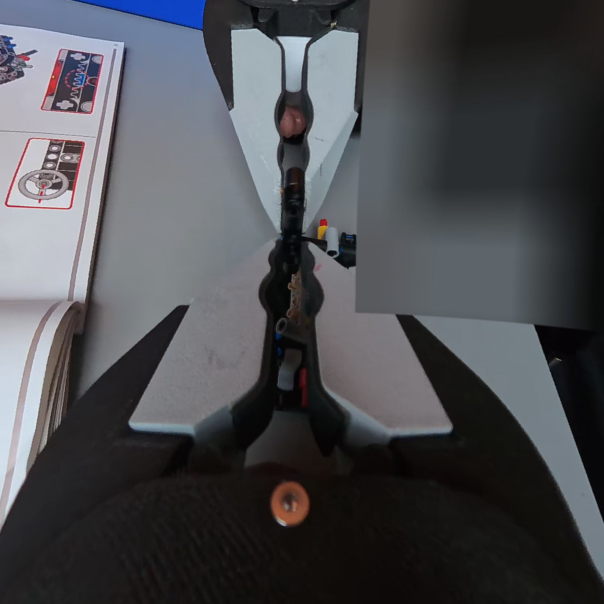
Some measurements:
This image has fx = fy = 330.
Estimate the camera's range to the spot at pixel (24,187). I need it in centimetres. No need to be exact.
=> Close to 18 cm.
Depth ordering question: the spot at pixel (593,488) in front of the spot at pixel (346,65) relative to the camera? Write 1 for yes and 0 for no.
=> 0
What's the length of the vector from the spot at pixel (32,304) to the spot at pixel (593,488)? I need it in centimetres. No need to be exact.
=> Close to 36 cm.
